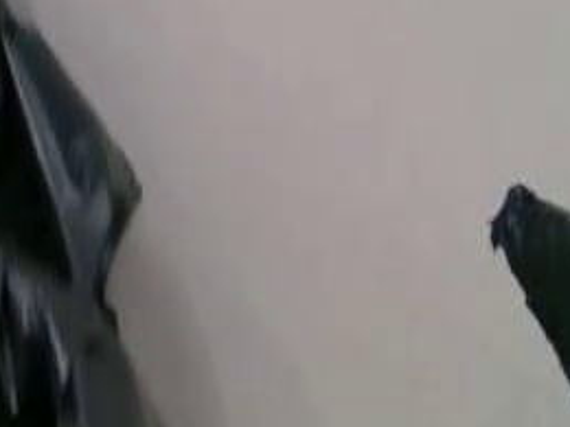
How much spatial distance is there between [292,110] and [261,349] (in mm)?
98

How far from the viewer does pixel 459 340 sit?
38.4 centimetres

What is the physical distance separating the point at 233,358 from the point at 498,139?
6.14 inches

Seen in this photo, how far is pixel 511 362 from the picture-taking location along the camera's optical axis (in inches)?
15.12

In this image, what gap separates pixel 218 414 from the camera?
0.400 m

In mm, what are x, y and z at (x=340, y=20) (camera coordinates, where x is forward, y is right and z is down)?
(367, 26, -72)

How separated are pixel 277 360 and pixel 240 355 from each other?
20 millimetres

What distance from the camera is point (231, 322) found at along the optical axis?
1.285 ft

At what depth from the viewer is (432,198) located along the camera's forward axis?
14.80 inches

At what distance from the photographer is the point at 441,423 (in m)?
0.390

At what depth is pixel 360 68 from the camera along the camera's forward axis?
36.9 centimetres

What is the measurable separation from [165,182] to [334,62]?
0.327ft

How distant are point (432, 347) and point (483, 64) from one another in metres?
0.107

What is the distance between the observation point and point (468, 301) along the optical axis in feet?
1.251

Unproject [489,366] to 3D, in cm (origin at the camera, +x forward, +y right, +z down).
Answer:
(38.5, 9.8, 5.7)

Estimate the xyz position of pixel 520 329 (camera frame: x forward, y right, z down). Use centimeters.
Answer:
(38.2, 11.1, 4.2)

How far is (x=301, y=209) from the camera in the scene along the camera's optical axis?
0.380 meters

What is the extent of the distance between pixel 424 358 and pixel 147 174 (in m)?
0.159
